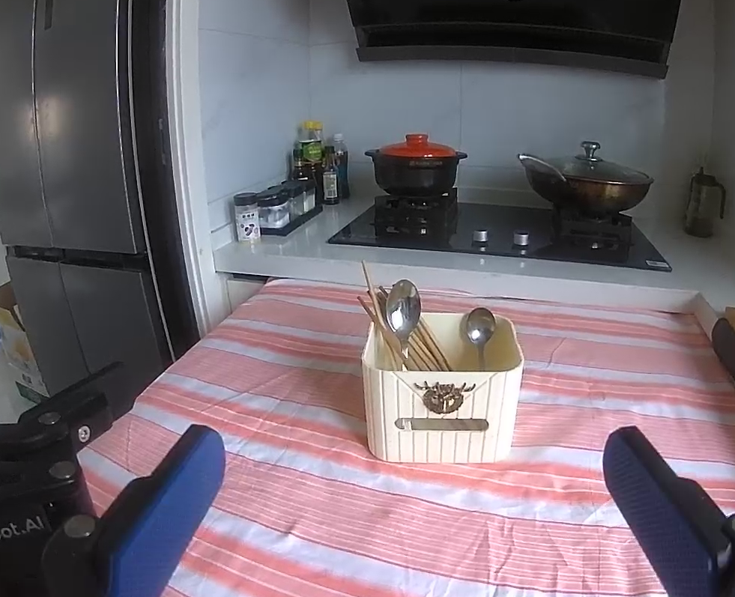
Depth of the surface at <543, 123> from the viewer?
I'd say 119.4 cm.
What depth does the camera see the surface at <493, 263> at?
Approximately 88.2 cm.
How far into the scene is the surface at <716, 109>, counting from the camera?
About 95.4 cm.
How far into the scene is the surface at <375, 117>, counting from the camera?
Approximately 134.2 cm.
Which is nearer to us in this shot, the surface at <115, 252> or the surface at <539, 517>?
Should be the surface at <539, 517>.
